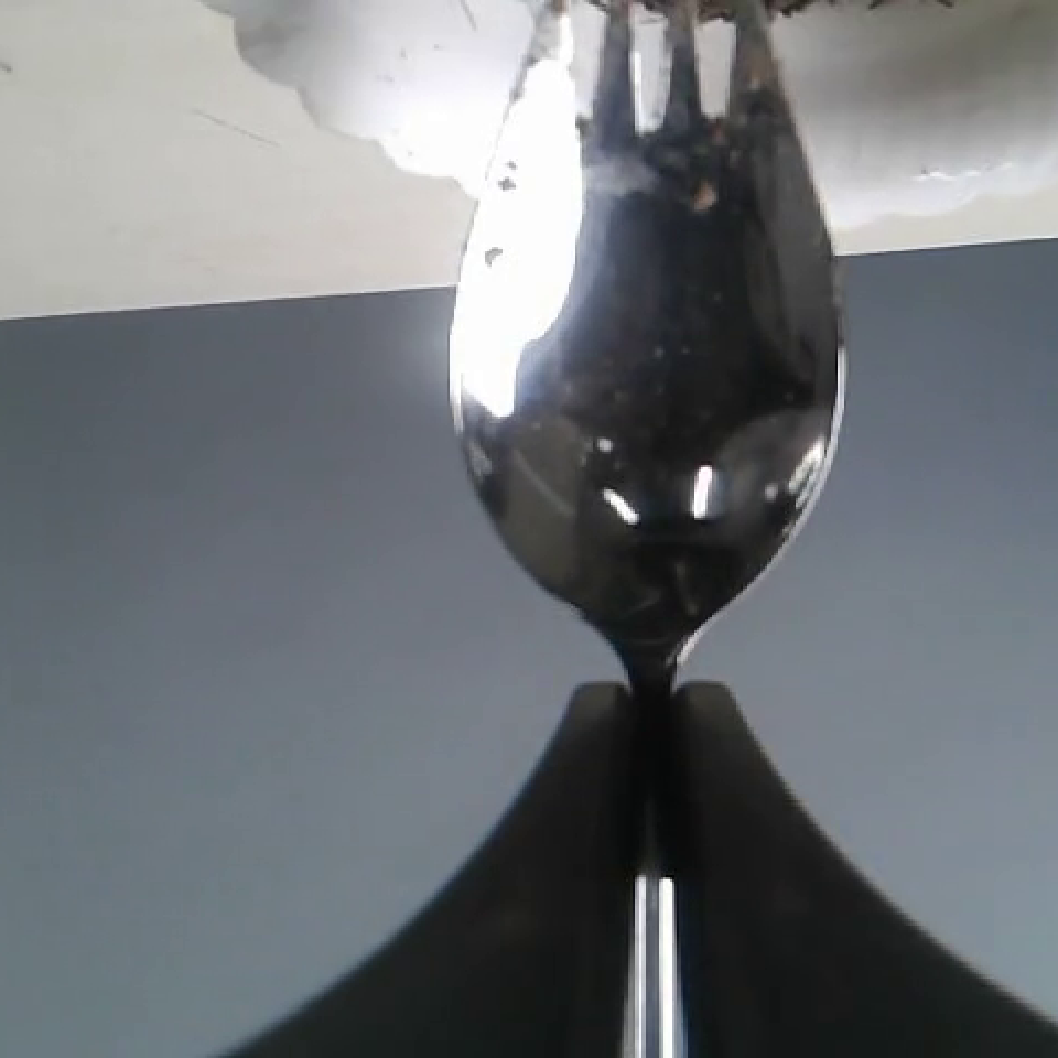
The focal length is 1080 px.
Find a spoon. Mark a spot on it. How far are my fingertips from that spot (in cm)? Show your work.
Where the fingertips would meet: pixel (653, 769), depth ≈ 12.0 cm
Spoon: pixel (649, 325), depth ≈ 10.7 cm
Forward = object depth − fingertip depth = 10.7 − 12.0 = -1.3 cm
Right of the fingertips ≈ -0.1 cm
Down from the fingertips ≈ -4.7 cm
Straight-line distance = √(forward² + right² + down²) = √((-1.3)² + (-0.1)² + (-4.7)²) = 4.9 cm
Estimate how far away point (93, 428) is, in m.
0.731
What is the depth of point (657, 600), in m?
0.112
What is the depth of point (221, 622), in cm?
69.9
